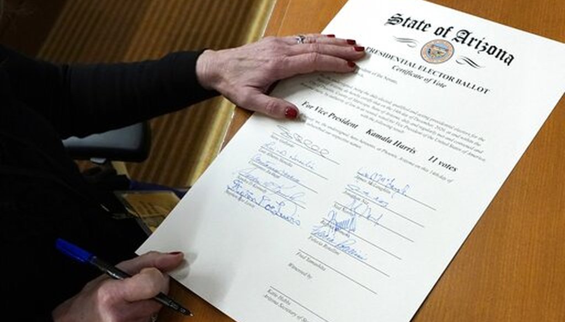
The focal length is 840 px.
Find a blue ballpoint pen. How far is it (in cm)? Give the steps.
Position in the image: (110, 271)
Edges: (54, 242), (191, 314)
Span in the image = sqrt((191 - 54)**2 + (314 - 242)**2) = 155 px
Real span ~ 14.0 cm
Distance from the camera = focal length * real span / span in the image = 840 * 14.0 / 155 = 75.9 cm
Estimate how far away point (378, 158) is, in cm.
76.6
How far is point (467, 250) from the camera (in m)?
0.716
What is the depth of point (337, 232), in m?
0.741
